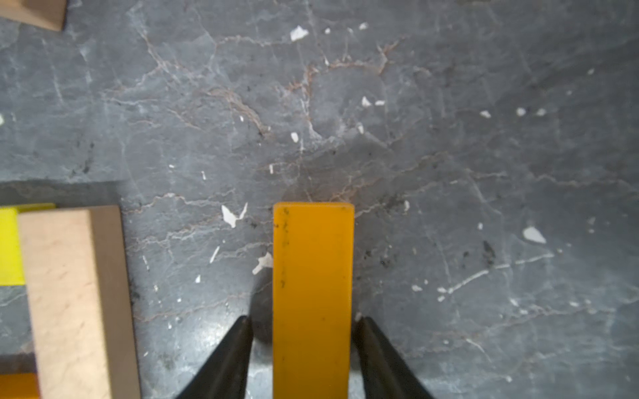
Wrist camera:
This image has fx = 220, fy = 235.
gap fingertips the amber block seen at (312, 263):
3.3 cm
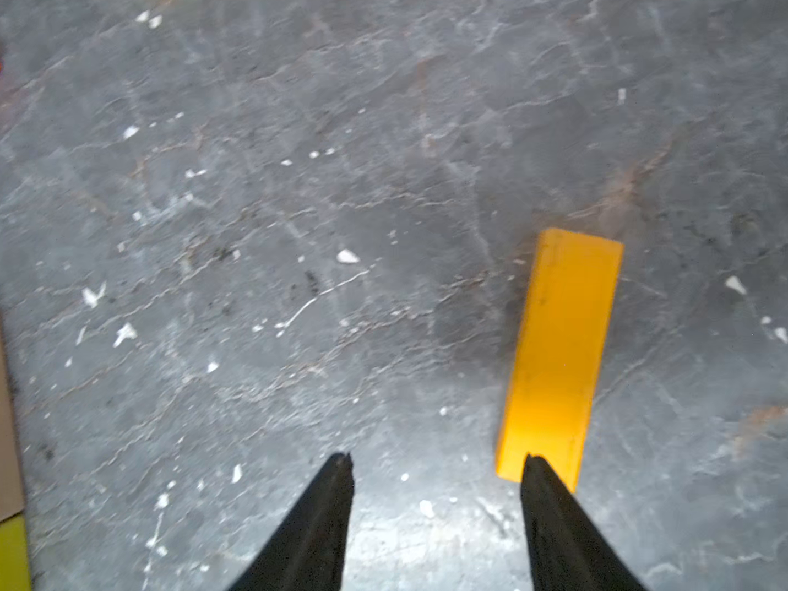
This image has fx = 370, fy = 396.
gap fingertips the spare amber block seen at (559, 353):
6.6 cm
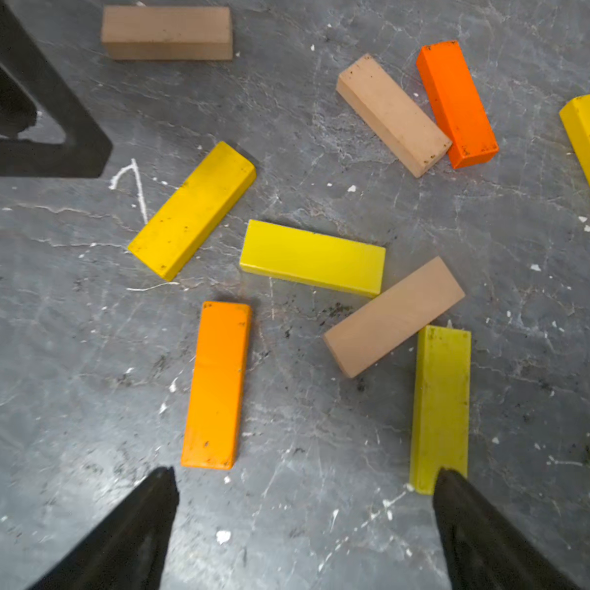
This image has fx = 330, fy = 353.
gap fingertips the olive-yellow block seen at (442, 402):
12.7 cm
